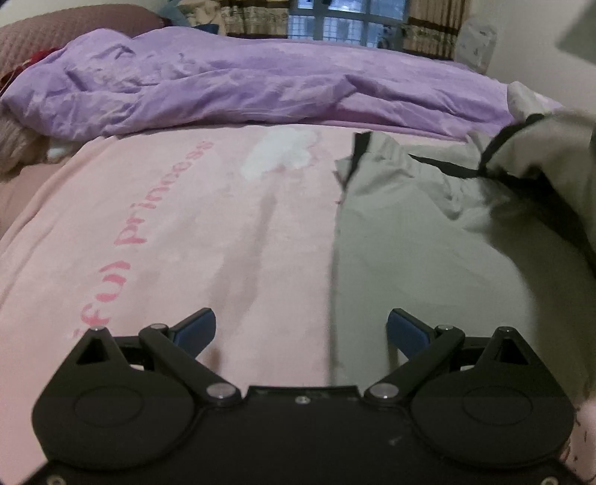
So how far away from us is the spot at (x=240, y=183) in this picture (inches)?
11.3 in
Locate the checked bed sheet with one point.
I don't see any checked bed sheet in this image.
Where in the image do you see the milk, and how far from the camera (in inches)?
I can't spot any milk.
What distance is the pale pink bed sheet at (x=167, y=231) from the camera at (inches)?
9.1 in
